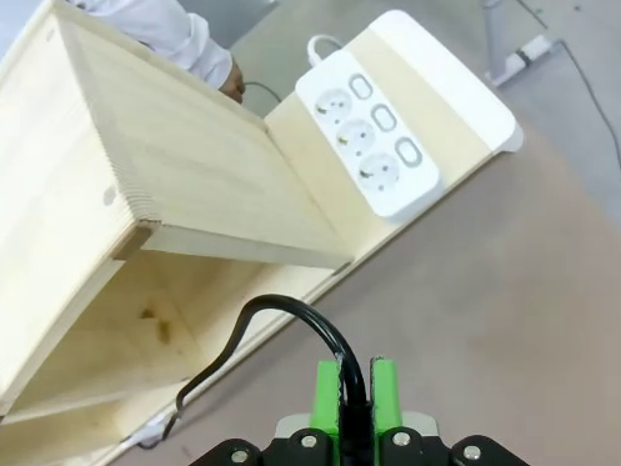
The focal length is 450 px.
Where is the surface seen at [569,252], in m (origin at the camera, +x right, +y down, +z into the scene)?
(0.259, 0.017, 0.404)

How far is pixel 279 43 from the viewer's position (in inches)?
67.09

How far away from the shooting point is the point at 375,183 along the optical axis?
40.1 centimetres

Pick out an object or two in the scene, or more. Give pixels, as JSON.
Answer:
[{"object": "cable", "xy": [269, 300]}]

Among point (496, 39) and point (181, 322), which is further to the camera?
point (496, 39)

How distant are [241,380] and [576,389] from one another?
1.265 feet

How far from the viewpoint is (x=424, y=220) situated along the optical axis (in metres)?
0.469

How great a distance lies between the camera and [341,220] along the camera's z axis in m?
0.453

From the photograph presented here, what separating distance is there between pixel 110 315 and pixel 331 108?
29.2cm

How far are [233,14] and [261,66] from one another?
352mm

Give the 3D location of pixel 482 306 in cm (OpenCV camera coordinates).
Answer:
(17.5, 7.4, 43.3)

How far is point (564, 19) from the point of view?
1.282 meters

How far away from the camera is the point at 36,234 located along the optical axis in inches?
8.10

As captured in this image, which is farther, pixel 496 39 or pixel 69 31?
pixel 496 39

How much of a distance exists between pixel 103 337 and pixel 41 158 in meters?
0.216

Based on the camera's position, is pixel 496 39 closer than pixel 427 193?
No

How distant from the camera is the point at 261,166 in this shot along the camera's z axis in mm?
387

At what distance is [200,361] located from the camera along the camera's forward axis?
1.527 feet
